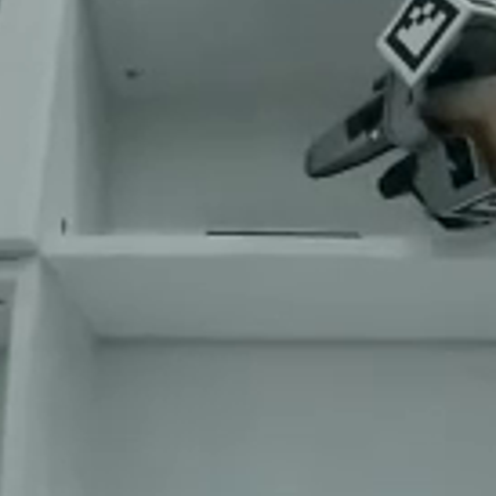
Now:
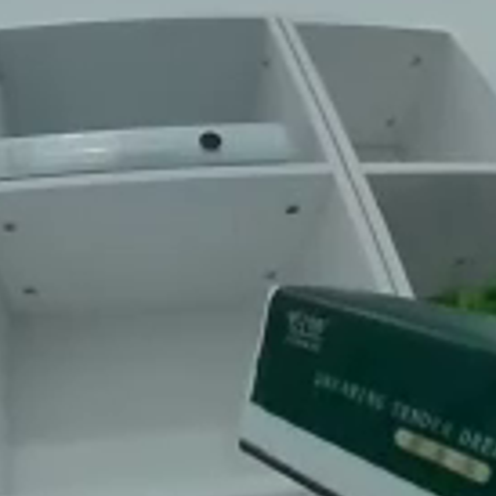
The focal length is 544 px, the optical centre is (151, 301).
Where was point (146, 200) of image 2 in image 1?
out of view
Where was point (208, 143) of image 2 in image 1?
out of view
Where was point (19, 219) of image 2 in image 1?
out of view
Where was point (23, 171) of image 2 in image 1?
out of view
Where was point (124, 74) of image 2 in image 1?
out of view
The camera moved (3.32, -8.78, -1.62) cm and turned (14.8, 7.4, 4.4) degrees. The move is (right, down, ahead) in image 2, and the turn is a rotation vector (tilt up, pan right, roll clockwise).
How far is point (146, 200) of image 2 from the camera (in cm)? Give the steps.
Match in image 1: out of view, so can't triangulate
Depth by eye ≈ 55.9 cm
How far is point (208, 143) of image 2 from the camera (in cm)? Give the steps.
Match in image 1: out of view, so can't triangulate
Depth by eye ≈ 55.8 cm
